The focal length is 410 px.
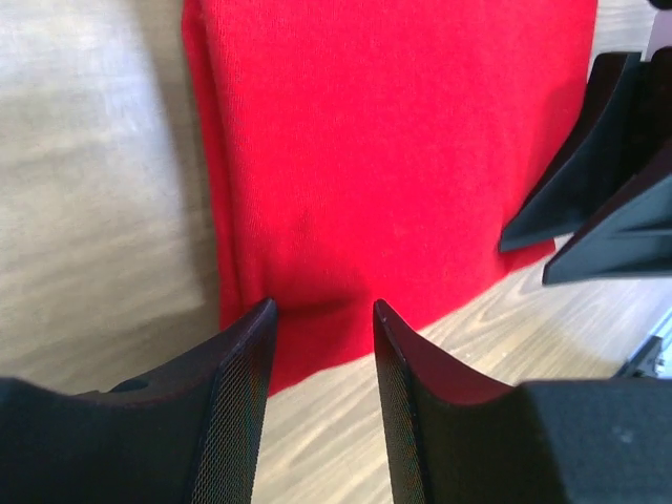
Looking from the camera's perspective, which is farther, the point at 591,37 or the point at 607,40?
the point at 607,40

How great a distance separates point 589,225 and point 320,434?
0.163m

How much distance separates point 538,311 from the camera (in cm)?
30.6

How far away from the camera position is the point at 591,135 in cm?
22.3

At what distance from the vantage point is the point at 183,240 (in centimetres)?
13.5

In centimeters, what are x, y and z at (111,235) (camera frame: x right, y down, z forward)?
(-6.8, -0.7, 12.2)

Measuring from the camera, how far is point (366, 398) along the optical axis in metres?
0.207

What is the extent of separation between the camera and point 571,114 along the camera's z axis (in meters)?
0.228

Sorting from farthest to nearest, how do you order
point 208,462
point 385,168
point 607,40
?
point 607,40, point 385,168, point 208,462

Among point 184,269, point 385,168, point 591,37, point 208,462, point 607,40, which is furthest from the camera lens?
point 607,40

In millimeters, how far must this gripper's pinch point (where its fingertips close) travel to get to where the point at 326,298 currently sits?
17

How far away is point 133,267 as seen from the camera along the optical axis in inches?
5.01

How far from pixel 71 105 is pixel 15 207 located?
3.1cm

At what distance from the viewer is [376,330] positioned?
0.127 meters

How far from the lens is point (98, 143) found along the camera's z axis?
0.377 feet

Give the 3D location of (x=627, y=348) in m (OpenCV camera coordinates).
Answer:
(0.334, 0.104, 0.471)

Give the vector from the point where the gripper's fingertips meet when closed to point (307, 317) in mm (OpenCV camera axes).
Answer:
(-7, 8, 16)

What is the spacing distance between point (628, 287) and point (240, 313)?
44.2 cm

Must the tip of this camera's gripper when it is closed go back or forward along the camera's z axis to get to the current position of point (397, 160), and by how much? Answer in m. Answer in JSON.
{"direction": "forward", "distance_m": 0.020}

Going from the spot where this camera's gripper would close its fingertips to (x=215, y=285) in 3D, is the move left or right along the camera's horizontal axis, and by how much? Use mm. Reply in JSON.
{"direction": "left", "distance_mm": 38}

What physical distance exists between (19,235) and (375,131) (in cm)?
12.0

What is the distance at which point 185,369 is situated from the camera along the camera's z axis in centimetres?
8.4

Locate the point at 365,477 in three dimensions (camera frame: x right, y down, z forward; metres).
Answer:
(0.014, 0.118, 0.219)

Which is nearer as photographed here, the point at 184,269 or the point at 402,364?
the point at 402,364

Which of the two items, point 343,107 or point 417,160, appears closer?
point 343,107

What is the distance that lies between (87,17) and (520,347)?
30.6cm

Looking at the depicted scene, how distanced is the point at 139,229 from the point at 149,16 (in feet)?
0.203
